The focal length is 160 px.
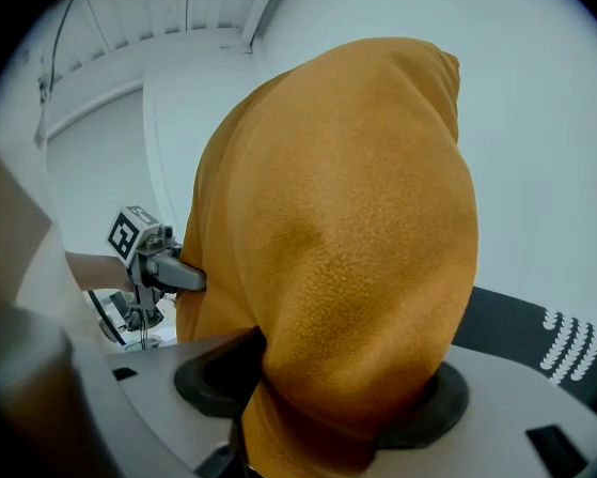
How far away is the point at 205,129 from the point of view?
1.101m

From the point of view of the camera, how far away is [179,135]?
1028 mm

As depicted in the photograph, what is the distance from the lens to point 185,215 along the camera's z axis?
1141 millimetres

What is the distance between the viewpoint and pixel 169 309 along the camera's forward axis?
1.093 metres

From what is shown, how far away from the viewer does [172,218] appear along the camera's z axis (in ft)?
3.615

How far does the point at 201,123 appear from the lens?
1077 millimetres
